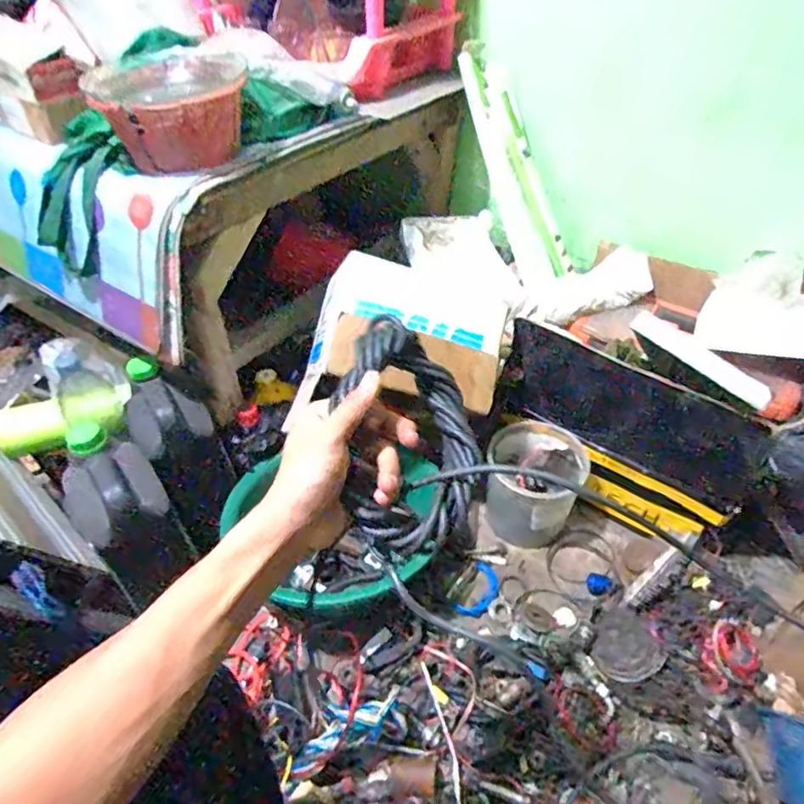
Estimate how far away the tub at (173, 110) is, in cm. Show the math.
Opposite edges: (79, 85), (244, 85)
Actual size ~ 22.7 cm
Size in pixels = 244 - 79 = 165 px
Focal length ~ 550 px
Depth = focal length * actual size / size in pixels = 550 * 22.7 / 165 = 75.7 cm
